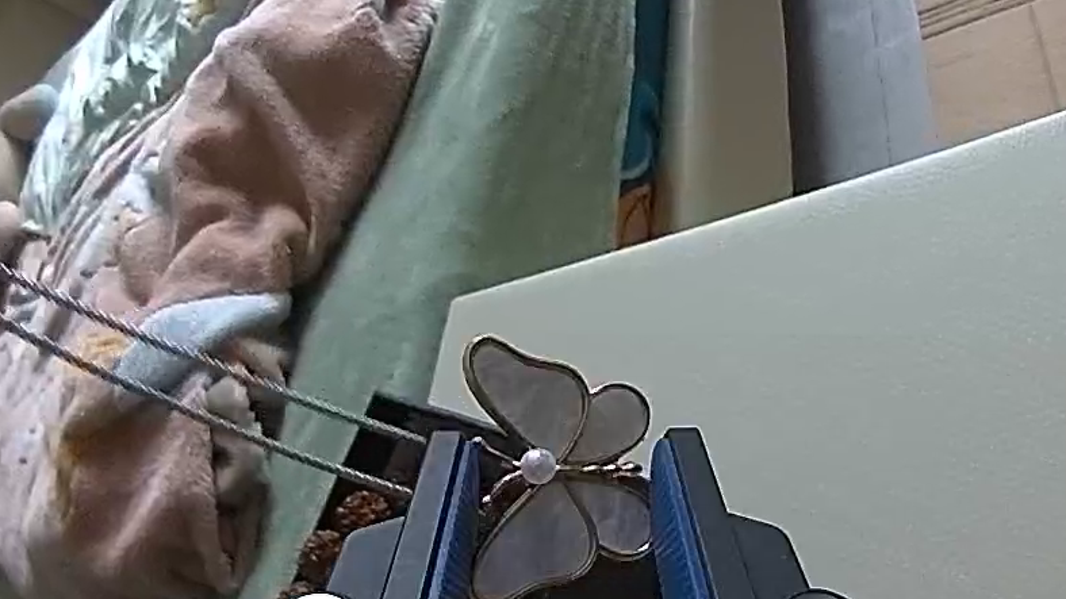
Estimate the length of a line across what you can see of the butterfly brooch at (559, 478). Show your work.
Real size ≈ 3.6 cm
Edge pixels: (556, 363), (563, 583)
Apparent size = √((563 − 556)² + (583 − 363)²) = 220 px
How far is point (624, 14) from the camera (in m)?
0.566
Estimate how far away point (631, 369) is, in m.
0.275
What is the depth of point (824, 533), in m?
0.200
